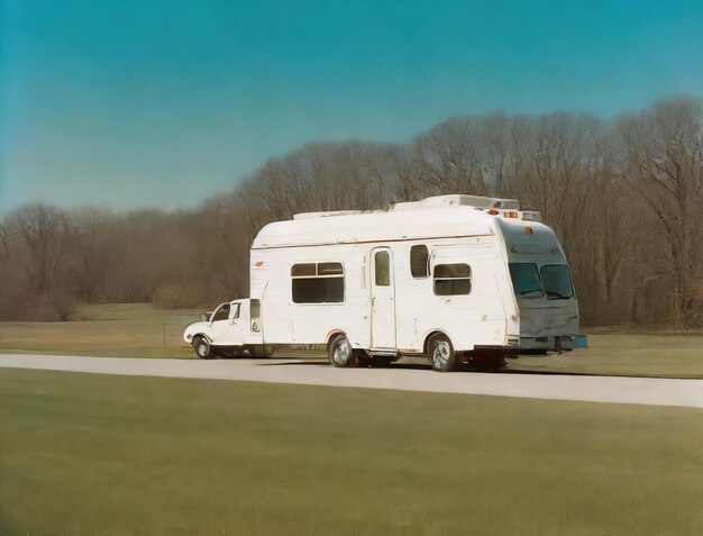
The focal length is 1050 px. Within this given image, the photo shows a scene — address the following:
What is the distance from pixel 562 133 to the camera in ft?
39.9

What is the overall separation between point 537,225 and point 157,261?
18.0 ft

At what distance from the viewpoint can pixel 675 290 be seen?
1352cm

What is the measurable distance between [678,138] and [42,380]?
924 centimetres

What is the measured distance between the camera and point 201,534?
20.4 feet

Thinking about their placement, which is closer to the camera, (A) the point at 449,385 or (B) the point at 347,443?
(B) the point at 347,443

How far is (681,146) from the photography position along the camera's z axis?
13.2 meters

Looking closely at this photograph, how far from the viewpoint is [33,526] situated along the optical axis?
653 centimetres

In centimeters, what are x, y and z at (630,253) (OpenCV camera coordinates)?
(354, -18, 1327)

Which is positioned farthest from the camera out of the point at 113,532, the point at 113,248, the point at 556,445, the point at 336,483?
the point at 113,248

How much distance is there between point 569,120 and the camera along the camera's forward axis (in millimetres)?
11812

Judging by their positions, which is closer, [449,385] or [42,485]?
[42,485]

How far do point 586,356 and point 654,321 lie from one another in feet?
6.18

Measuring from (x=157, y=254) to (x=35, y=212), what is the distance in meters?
1.46

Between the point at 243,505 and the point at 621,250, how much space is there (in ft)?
25.5

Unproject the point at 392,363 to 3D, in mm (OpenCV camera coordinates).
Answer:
(665, 1550, 17000)

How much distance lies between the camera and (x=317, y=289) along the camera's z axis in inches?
635

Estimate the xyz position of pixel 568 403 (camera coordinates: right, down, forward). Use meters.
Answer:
(2.38, 1.49, 11.45)

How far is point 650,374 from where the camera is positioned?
577 inches

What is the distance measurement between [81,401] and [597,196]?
22.8 ft

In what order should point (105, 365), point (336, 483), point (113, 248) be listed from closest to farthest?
point (336, 483)
point (113, 248)
point (105, 365)

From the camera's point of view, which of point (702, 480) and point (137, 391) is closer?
point (702, 480)

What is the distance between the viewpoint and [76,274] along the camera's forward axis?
42.2ft
